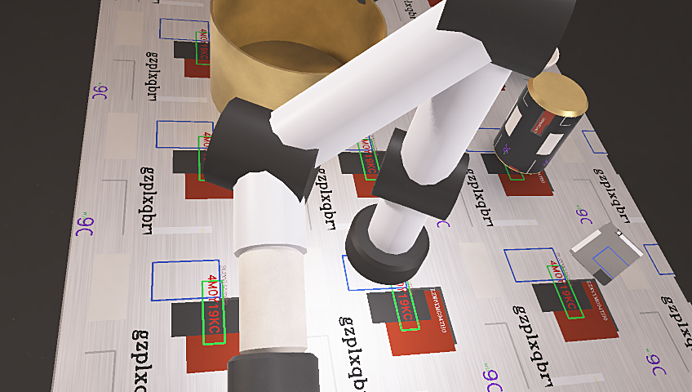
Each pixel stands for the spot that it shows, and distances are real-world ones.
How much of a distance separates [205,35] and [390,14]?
0.942 feet

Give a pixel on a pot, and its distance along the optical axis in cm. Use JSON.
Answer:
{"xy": [285, 45], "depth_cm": 80.0}

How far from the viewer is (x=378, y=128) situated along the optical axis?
39.2cm

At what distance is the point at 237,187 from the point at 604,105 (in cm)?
185.4

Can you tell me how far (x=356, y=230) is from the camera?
0.60 metres

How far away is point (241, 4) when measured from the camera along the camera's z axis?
727 mm

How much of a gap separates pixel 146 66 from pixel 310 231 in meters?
0.30

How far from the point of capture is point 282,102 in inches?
25.04

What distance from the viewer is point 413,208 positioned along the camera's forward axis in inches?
20.51

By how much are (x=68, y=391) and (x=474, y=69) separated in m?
0.40

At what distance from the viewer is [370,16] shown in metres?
0.72

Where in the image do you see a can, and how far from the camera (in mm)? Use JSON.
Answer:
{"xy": [539, 122], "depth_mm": 680}

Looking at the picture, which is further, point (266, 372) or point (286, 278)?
point (286, 278)

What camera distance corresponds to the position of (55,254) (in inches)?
49.30

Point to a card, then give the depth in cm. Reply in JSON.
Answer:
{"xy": [606, 253], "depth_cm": 69.3}

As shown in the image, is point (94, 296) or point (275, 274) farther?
point (94, 296)

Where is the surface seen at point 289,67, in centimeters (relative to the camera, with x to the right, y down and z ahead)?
(-7.4, -16.8, 77.4)

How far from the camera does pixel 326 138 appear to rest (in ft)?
1.26

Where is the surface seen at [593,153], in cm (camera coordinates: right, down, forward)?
(33.4, -5.7, 79.9)

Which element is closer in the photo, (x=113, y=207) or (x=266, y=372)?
(x=266, y=372)
